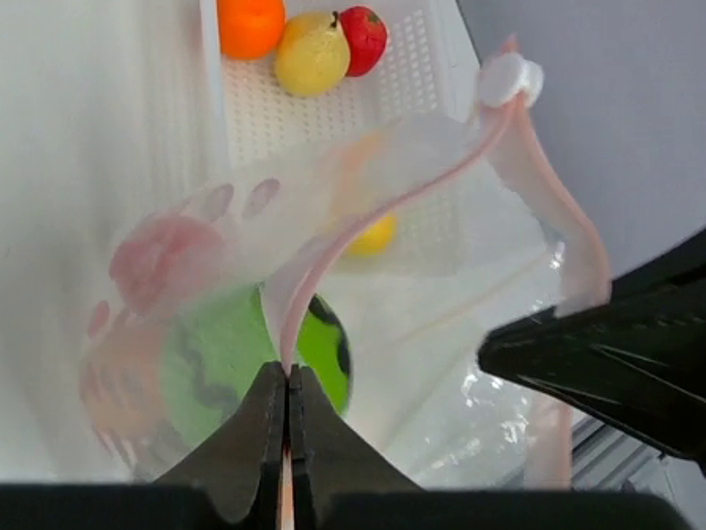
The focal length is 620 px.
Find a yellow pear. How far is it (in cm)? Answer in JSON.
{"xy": [313, 52], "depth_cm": 56.8}
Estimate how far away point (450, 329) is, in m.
0.689
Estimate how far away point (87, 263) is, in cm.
50.4
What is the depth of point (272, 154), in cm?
61.2
